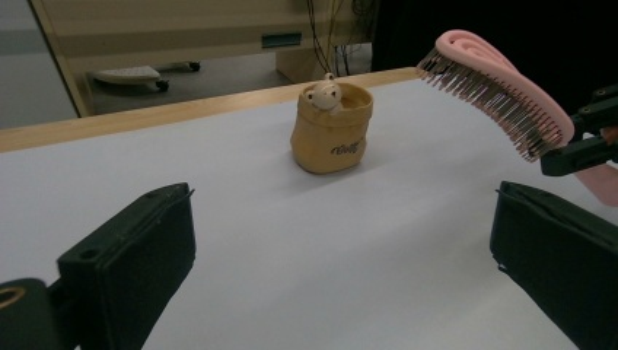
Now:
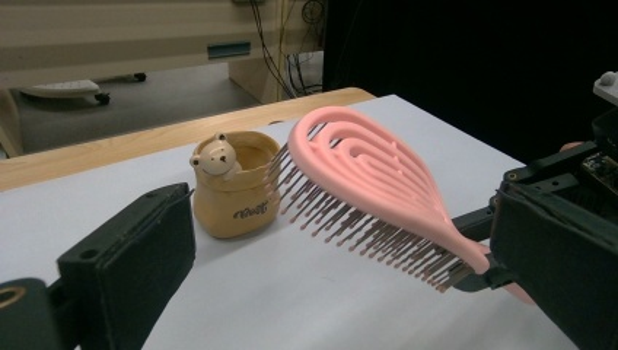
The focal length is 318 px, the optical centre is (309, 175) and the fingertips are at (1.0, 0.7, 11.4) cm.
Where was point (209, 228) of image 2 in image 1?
[306, 162]
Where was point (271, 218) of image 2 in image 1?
[358, 160]
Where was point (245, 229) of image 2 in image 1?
[337, 167]
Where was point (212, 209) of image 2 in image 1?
[312, 144]
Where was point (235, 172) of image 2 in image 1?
[339, 110]
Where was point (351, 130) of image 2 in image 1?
[471, 44]
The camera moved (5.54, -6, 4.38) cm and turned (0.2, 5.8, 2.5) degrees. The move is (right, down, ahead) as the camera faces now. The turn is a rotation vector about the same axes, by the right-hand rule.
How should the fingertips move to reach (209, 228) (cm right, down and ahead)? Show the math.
Same point in image 1: (306, 162)
Lens distortion: small
Without the rotation = (306, 162) rotated by (-0.2, -5.8, -2.5) degrees = (273, 164)
Shift in x = 273 - 209 = 64 px
Pixels from centre = 273 - 309 = -36 px
Depth = (focal length * move right - pixels from centre * move ahead) / shift = (318 * 5.54 - (-36) * 4.38) / 64 = (1761.72 - (-157.68)) / 64 = 1919.4 / 64 = 30.0 cm
Right of the camera = (x - centre x) * depth / focal length = (209 - 309) * 30.0 / 318 = -9.4 cm
Down from the camera = (y - centre y) * depth / focal length = (228 - 175) * 30.0 / 318 = 5.0 cm
From the fingertips = (right, down, depth) - fingertips = (-9.4, 5.0, 30.0) - (1.0, 0.7, 11.4) = (-10.4, 4.3, 18.6) cm
Between the fingers? no
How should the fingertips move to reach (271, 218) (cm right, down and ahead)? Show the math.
Same point in image 1: (358, 160)
Lens distortion: small
Without the rotation = (358, 160) rotated by (-0.2, -5.8, -2.5) degrees = (325, 160)
Shift in y = 160 - 218 = -58 px
Pixels from centre = 160 - 175 = -15 px
Depth = (focal length * move down - pixels from centre * move ahead) / shift = (318 * (-6) - (-15) * 4.38) / (-58) = (-1908 - (-65.7)) / (-58) = -1842.3 / (-58) = 31.8 cm
Right of the camera = (x - centre x) * depth / focal length = (271 - 309) * 31.8 / 318 = -3.8 cm
Down from the camera = (y - centre y) * depth / focal length = (218 - 175) * 31.8 / 318 = 4.3 cm
From the fingertips = (right, down, depth) - fingertips = (-3.8, 4.3, 31.8) - (1.0, 0.7, 11.4) = (-4.8, 3.6, 20.4) cm
Between the fingers? no
